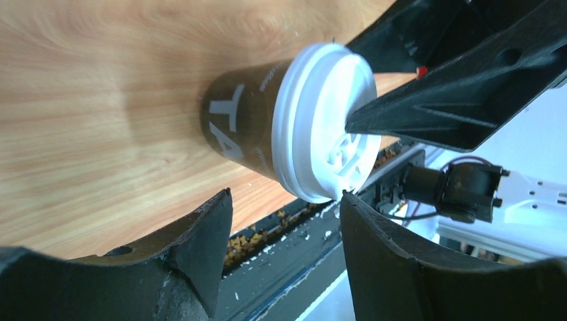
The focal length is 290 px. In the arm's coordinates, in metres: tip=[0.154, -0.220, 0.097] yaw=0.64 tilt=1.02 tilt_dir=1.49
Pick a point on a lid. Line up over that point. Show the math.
Lid: pixel (321, 93)
Where the gripper would land: (194, 169)
Gap right in the picture ≈ 0.002 m
Gap up in the picture ≈ 0.052 m
Picture right, in the arm's axes = (cos(yaw), sin(yaw)) = (cos(0.64), sin(0.64)) = (0.802, 0.597)
Picture up, in the arm's axes = (-sin(yaw), cos(yaw)) = (-0.597, 0.802)
Move = gap right · picture right + gap up · picture up = 0.002 · (0.802, 0.597) + 0.052 · (-0.597, 0.802) = (-0.029, 0.043) m
Target = tip + move = (0.154, -0.220) + (-0.029, 0.043) = (0.125, -0.177) m
Distance to move = √((-0.029)² + 0.043²) = 0.052 m
Lined up before moving (within 0.02 m)? 0.052 ≥ 0.02, so no
